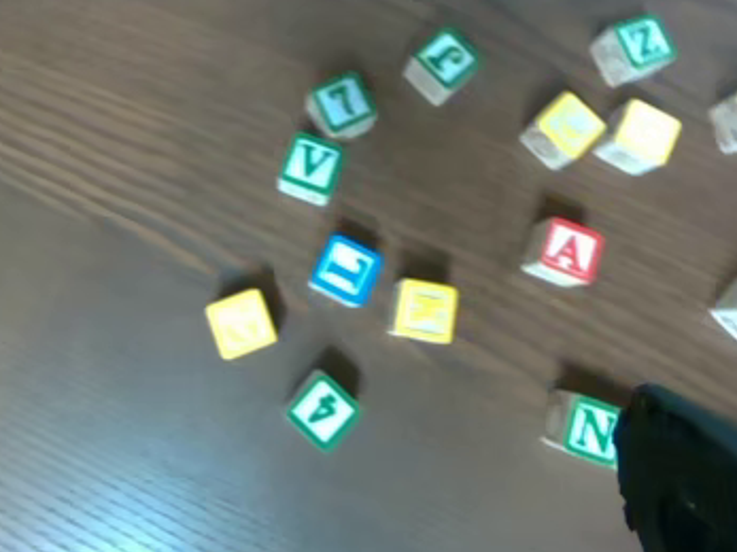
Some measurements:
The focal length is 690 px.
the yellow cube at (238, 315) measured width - 3 cm.
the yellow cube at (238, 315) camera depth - 37 cm.
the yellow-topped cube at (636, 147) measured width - 4 cm.
